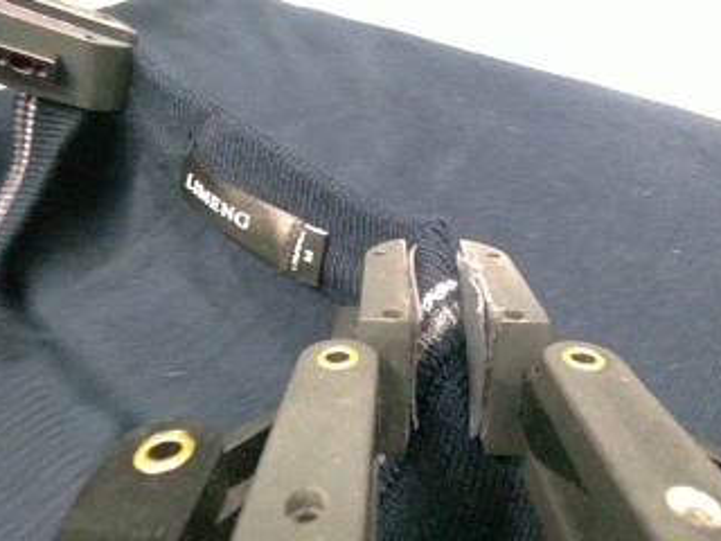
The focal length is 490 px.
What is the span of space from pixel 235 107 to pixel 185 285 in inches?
4.93

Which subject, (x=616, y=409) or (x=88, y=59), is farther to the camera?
(x=88, y=59)

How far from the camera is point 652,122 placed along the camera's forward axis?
0.652 feet

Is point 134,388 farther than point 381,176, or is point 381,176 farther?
point 381,176

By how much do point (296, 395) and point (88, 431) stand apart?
0.348ft

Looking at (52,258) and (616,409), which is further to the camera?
(52,258)

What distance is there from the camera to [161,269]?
0.180m

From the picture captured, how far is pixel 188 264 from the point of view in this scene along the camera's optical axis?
17.8cm

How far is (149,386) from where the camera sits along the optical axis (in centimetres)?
14.8

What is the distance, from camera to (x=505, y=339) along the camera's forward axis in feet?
0.259

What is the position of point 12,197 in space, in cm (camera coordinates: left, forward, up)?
(12.7, 18.7, 2.7)

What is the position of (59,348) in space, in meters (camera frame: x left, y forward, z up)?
(0.101, 0.170, -0.026)

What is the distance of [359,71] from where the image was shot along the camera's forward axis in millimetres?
262

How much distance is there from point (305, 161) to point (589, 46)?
189 mm

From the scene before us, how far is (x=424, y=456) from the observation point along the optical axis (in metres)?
0.093

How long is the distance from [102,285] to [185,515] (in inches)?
6.09

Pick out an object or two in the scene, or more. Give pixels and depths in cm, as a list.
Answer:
- black woven label (248, 222): 15.9 cm

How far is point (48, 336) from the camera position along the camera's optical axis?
6.84 inches
